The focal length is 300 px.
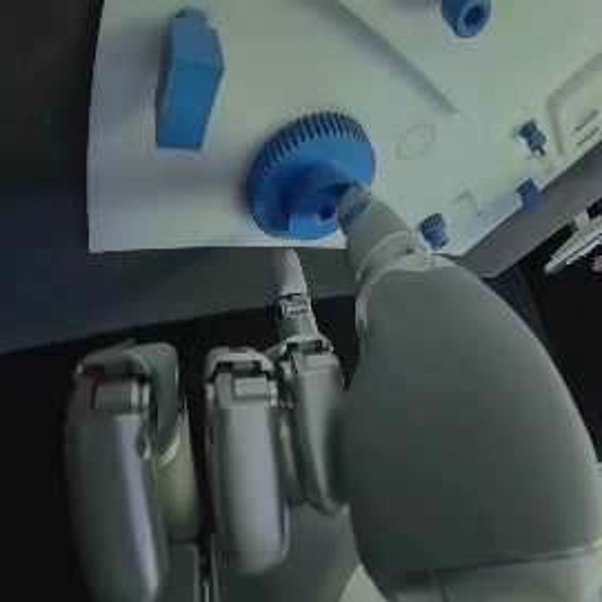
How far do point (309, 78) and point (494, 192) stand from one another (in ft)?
0.720

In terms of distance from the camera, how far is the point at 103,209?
106mm

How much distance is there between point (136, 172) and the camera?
0.101 meters

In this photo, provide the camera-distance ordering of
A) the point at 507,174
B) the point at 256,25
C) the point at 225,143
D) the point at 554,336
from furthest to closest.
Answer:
the point at 554,336, the point at 507,174, the point at 225,143, the point at 256,25

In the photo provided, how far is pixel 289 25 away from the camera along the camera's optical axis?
0.256 feet

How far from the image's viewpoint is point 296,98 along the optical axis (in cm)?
10.2

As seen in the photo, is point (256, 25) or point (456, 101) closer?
point (256, 25)

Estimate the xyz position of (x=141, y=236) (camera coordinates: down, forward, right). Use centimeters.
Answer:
(-2.4, 12.9, -7.4)

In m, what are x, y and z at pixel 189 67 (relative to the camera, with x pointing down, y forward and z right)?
(-0.040, 0.057, -0.025)

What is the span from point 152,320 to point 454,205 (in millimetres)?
244

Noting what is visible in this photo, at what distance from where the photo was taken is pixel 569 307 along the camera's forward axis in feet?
6.308

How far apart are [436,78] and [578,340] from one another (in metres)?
2.942

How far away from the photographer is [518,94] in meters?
0.126

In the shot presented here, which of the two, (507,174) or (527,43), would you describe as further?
(507,174)

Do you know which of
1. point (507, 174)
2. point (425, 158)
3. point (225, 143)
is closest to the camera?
point (225, 143)

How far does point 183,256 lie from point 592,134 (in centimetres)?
33.9

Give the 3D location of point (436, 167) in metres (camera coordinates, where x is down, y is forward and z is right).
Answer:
(-0.069, 0.169, 0.083)

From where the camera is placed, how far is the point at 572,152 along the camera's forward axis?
0.190 m

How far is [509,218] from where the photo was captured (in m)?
0.317

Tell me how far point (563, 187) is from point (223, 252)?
42.0 cm

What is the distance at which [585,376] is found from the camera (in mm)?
1764

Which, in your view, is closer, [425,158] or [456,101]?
[456,101]
